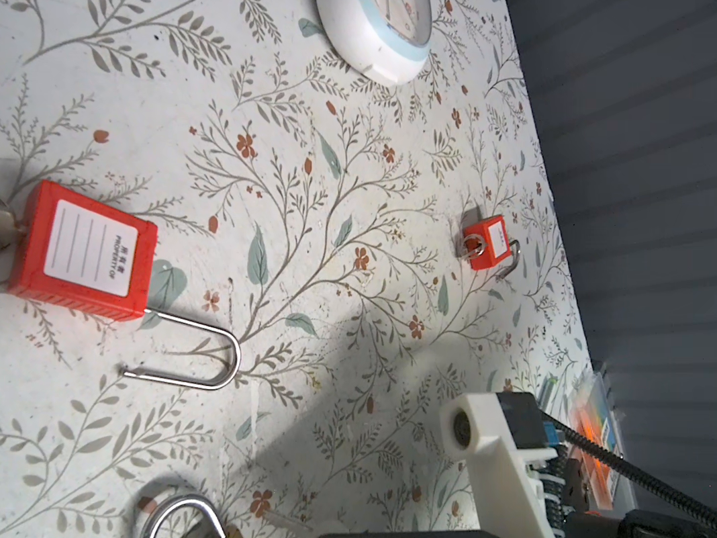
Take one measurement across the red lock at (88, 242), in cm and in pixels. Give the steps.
Real span ≈ 4.0 cm
Opposite edges: (73, 308), (99, 202)
Span in pixels = √((99 − 73)² + (308 − 202)²) = 109 px
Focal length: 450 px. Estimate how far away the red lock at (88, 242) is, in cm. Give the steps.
Distance = focal length × real span ÷ span in pixels = 450 × 4.0 ÷ 109 = 16.5 cm
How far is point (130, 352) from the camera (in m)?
0.200
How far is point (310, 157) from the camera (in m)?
0.288
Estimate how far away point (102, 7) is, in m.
0.204
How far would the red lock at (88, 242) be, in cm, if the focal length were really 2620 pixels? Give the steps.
Distance = focal length × real span ÷ span in pixels = 2620 × 4.0 ÷ 109 = 96.1 cm
